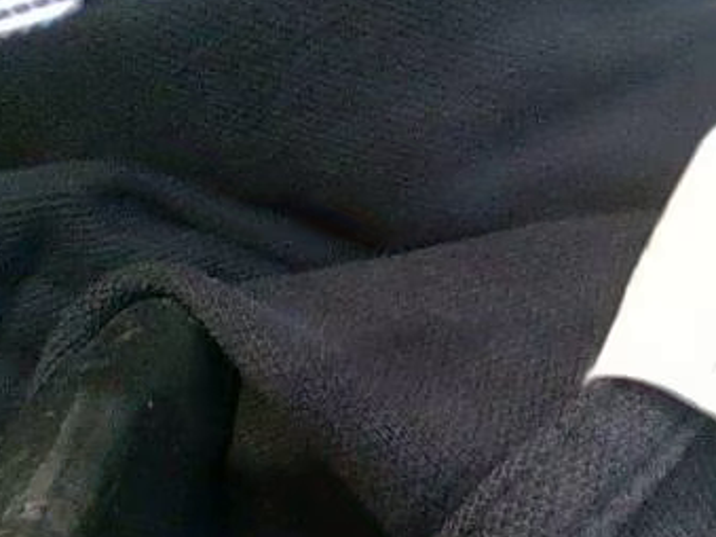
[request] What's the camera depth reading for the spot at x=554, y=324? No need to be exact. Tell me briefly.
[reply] It's about 9cm away.
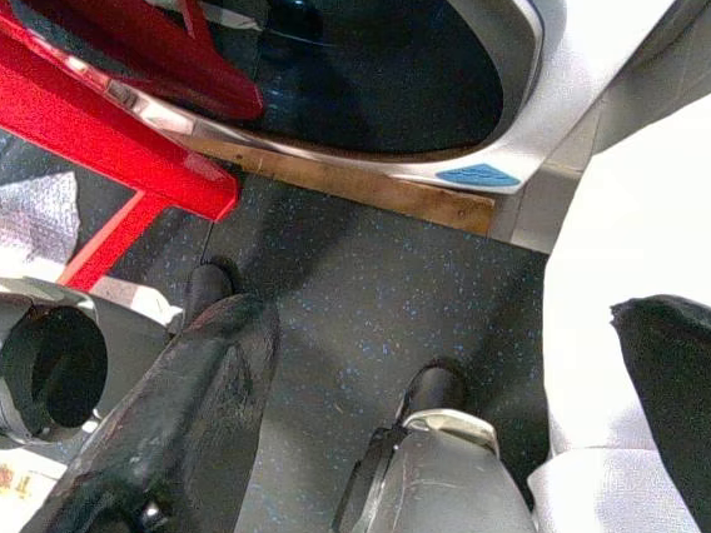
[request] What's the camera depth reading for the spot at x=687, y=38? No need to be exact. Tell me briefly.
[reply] It's about 54cm away.
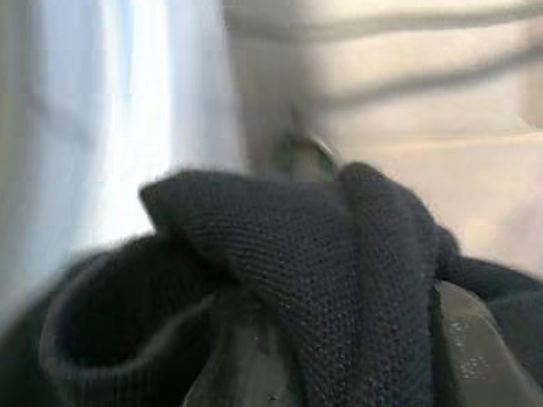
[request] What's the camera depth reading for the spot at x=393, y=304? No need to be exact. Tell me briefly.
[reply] It's about 7cm away.
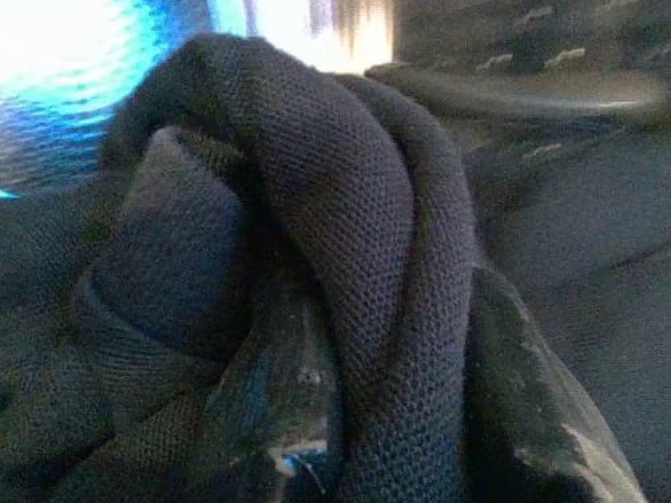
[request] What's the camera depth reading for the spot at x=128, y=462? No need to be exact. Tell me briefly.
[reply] It's about 8cm away.
